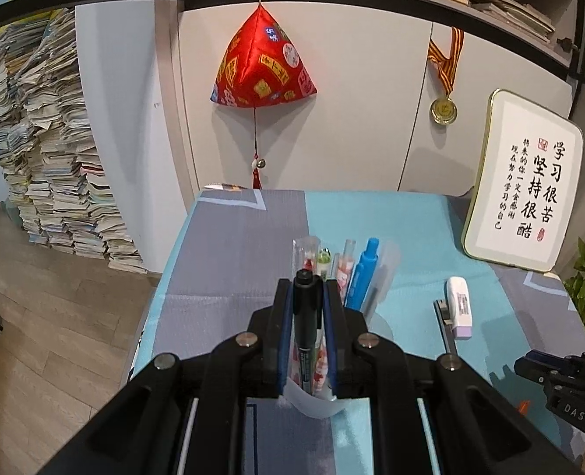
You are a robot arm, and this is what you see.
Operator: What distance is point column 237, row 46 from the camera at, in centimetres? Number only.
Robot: 34.8
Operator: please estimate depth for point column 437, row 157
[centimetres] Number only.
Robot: 57.4
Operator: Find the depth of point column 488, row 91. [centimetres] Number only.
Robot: 43.4
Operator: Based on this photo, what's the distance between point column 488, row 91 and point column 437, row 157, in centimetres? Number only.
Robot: 22.1
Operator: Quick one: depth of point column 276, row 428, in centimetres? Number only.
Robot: 18.4
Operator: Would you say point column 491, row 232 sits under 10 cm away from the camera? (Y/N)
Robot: N
